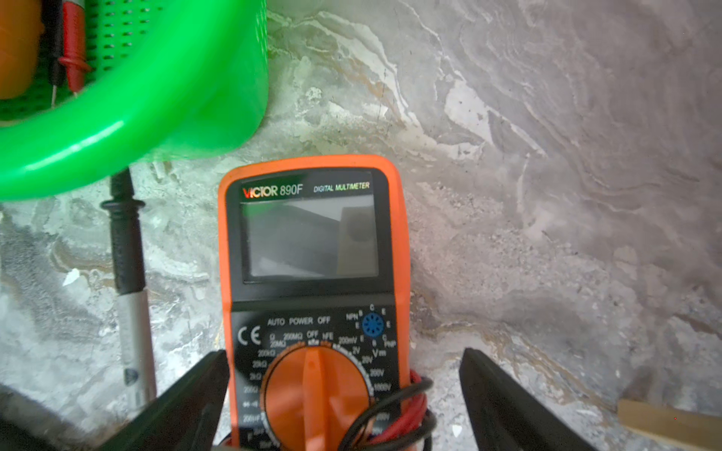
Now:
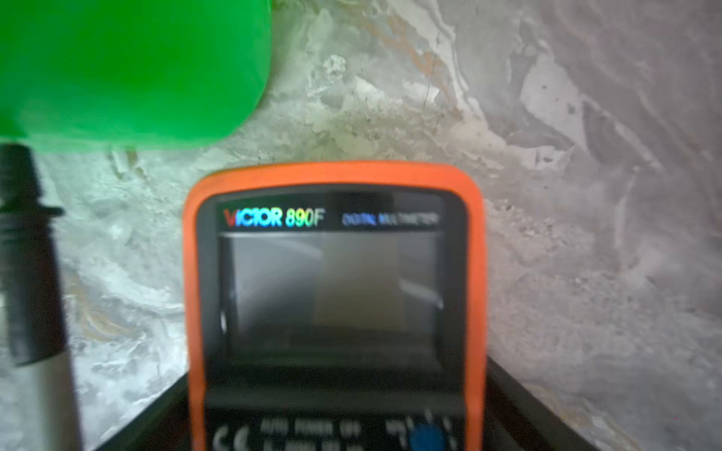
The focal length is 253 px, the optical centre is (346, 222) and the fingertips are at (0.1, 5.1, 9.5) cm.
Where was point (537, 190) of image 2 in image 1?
[461, 174]
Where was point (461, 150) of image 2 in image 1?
[406, 149]
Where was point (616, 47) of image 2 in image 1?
[507, 73]
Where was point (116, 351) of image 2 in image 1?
[156, 312]
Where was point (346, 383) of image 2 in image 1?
[323, 292]
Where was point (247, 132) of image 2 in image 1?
[252, 144]
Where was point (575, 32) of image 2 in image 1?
[479, 64]
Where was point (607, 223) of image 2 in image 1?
[511, 194]
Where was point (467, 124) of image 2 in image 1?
[408, 130]
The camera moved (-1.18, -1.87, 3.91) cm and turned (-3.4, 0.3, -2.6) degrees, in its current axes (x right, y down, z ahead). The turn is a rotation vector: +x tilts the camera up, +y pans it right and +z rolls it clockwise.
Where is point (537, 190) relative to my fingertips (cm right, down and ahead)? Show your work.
Same point in image 1: (461, 174)
Lens distortion: small
Without the rotation = (461, 174) rotated by (3.4, -0.3, 2.6) degrees = (463, 164)
Shift in x = 463 − 537 = -74 px
Pixels from centre = 463 − 346 = 117 px
Depth = (focal length × move right − pixels from centre × move ahead) / shift = (253 × (-1.18) − 117 × 3.91) / (-74) = (-298.54 − 457.47) / (-74) = -756.01 / (-74) = 10.2 cm
Right of the camera = (x − centre x) × depth / focal length = (537 − 346) × 10.2 / 253 = 7.7 cm
Down from the camera = (y − centre y) × depth / focal length = (190 − 222) × 10.2 / 253 = -1.3 cm
From the fingertips = (right, down, depth) − fingertips = (7.7, -1.3, 10.2) − (0.1, 5.1, 9.5) = (7.6, -6.4, 0.7) cm
Between the fingers? no
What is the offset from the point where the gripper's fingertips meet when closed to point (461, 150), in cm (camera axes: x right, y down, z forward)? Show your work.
Same point in image 1: (406, 149)
Lens distortion: small
Without the rotation = (406, 149) rotated by (3.4, -0.3, 2.6) degrees = (409, 135)
Shift in x = 409 − 461 = -52 px
Pixels from centre = 409 − 346 = 63 px
Depth = (focal length × move right − pixels from centre × move ahead) / shift = (253 × (-1.18) − 63 × 3.91) / (-52) = (-298.54 − 246.33) / (-52) = -544.87 / (-52) = 10.5 cm
Right of the camera ≈ 4.8 cm
Down from the camera ≈ -2.8 cm
From the fingertips = (right, down, depth) − fingertips = (4.8, -2.8, 10.5) − (0.1, 5.1, 9.5) = (4.7, -7.9, 1.0) cm
Between the fingers? no
